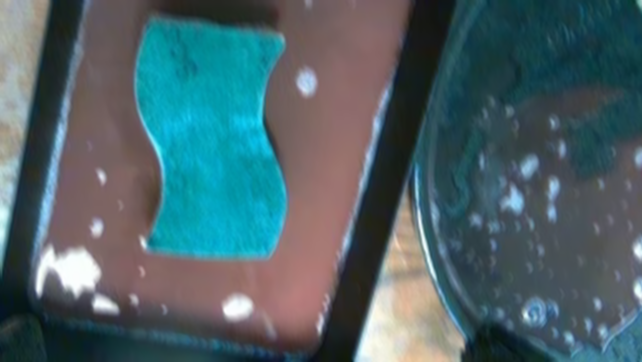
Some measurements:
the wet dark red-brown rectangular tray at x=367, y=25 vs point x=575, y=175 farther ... Point x=575, y=175
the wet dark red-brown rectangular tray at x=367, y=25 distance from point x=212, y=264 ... 16.0 centimeters
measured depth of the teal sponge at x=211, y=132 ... 26.3 centimeters
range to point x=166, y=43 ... 24.7 centimeters
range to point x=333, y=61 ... 29.9 centimeters
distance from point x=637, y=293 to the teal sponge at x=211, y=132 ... 30.6 centimeters
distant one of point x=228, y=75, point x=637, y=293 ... Point x=637, y=293
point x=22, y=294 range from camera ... 27.9 centimeters
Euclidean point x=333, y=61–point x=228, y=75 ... 6.8 centimeters
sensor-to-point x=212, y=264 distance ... 30.6 centimeters
